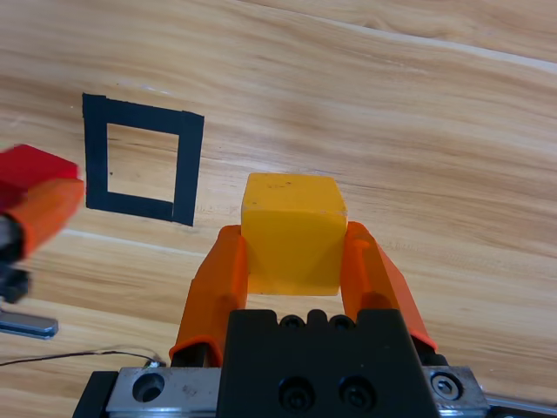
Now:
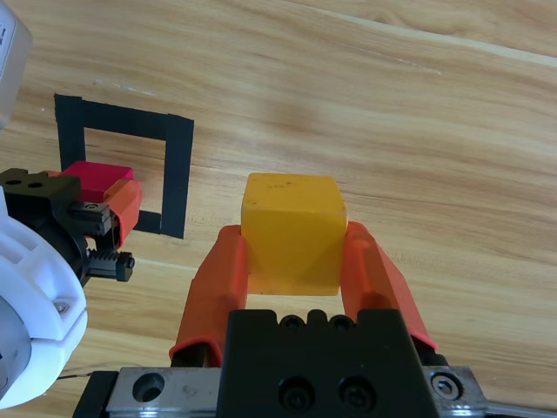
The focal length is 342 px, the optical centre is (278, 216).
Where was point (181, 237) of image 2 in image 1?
[191, 224]
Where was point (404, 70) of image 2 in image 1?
[392, 71]
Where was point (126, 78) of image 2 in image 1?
[145, 79]
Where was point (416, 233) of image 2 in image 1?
[409, 223]
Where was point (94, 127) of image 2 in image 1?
[116, 123]
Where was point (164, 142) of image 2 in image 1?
[177, 136]
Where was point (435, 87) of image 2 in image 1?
[422, 85]
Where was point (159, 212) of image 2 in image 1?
[171, 200]
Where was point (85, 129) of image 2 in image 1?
[108, 124]
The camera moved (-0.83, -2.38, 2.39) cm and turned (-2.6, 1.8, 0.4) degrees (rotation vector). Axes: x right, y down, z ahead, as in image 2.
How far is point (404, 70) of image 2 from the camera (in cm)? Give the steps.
In image 1: (392, 71)
Lens distortion: small
With the camera's turn undone = (392, 71) rotated by (2.6, -1.8, -0.4) degrees = (381, 53)
Shift in x = 381 - 404 = -23 px
Pixels from centre = 381 - 278 = 103 px
Depth = (focal length × move right - pixels from centre × move ahead) / shift = (342 × (-0.83) - 103 × 2.39) / (-23) = (-283.86 - 246.17) / (-23) = -530.03 / (-23) = 23.0 cm
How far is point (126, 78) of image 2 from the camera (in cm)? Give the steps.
In image 1: (145, 79)
Lens distortion: small
With the camera's turn undone = (145, 79) rotated by (2.6, -1.8, -0.4) degrees = (129, 60)
Shift in y = 60 - 78 = -18 px
Pixels from centre = 60 - 216 = -156 px
Depth = (focal length × move down - pixels from centre × move ahead) / shift = (342 × (-2.38) - (-156) × 2.39) / (-18) = (-813.96 - (-372.84)) / (-18) = -441.12 / (-18) = 24.5 cm
